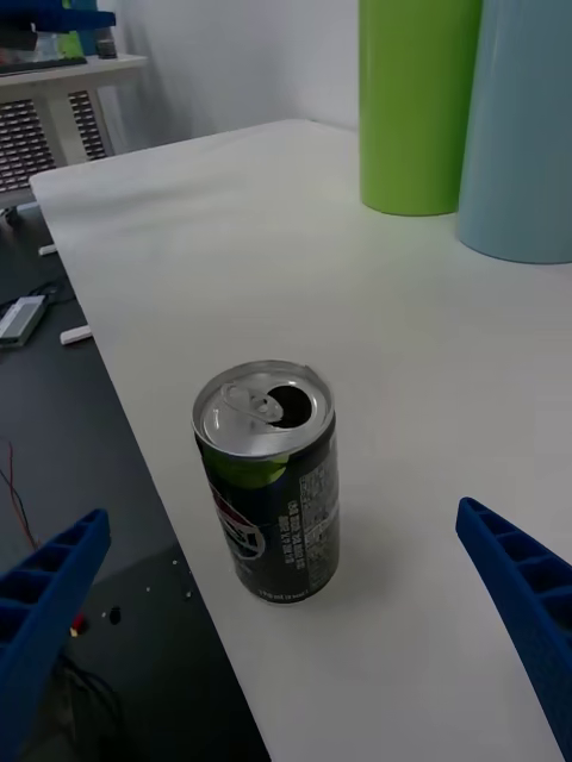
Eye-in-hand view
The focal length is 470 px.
[INFO] true width of the can: 5.0 cm
[INFO] the can observed depth: 15.8 cm
